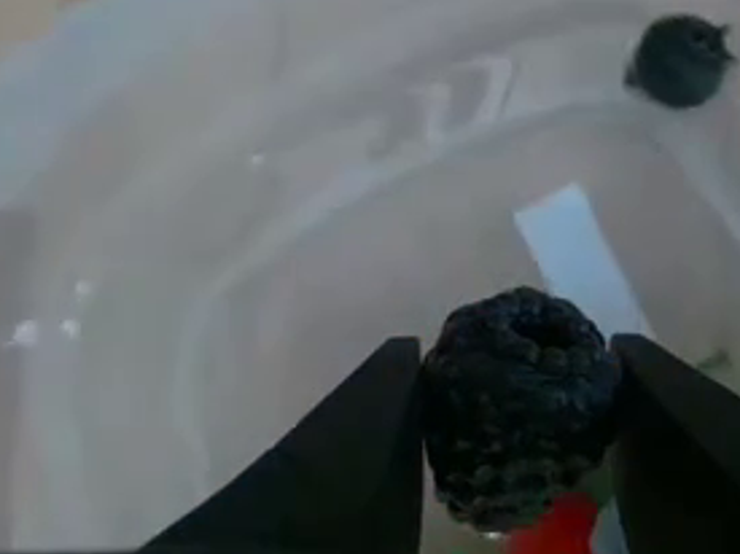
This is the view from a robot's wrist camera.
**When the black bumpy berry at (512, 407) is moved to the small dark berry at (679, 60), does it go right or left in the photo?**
right

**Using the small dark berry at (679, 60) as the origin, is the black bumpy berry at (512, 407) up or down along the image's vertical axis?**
down

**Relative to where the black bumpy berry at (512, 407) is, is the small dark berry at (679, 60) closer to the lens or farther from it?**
farther

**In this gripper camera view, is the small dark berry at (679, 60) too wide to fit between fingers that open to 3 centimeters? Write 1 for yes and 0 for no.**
0

